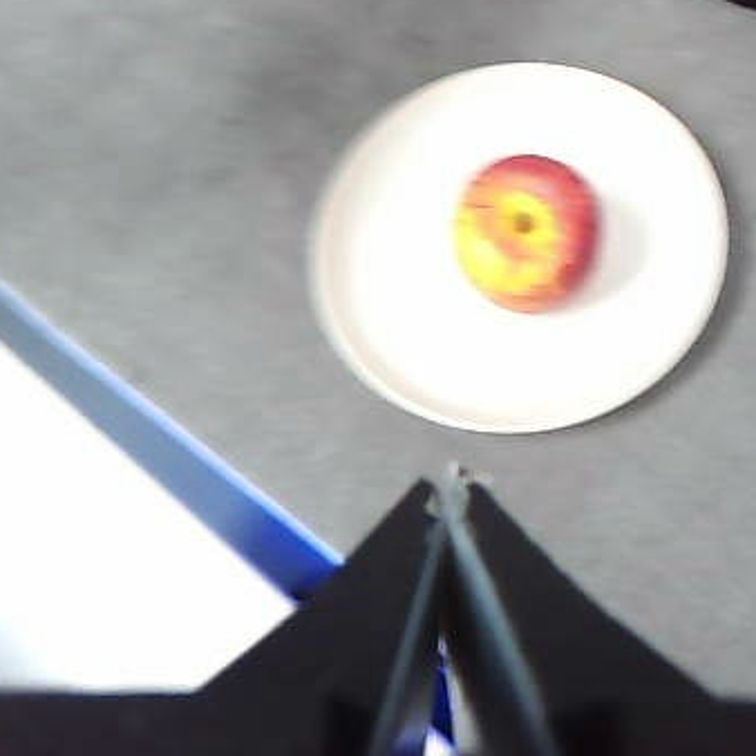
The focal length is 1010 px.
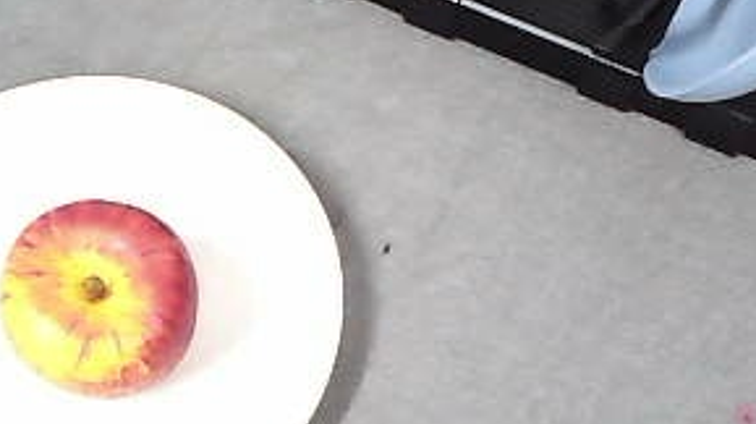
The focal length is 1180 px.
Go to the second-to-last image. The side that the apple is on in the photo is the right.
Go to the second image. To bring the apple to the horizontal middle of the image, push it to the right.
